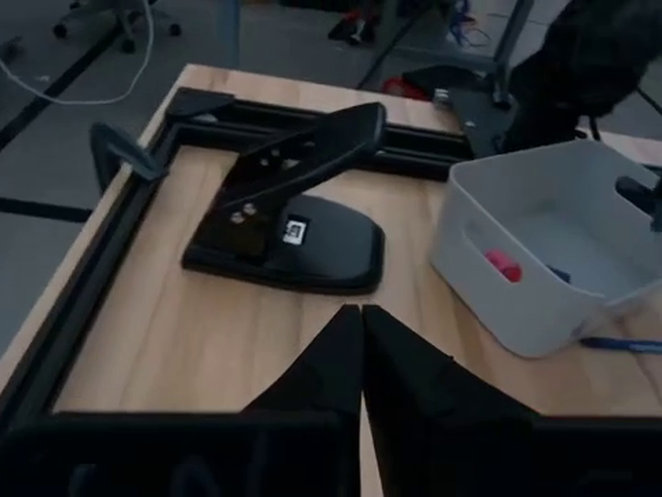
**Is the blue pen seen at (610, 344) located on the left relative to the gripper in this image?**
No.

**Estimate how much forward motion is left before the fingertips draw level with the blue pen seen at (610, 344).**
196 millimeters.

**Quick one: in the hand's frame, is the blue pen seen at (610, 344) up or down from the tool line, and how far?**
Down by 125 millimeters.

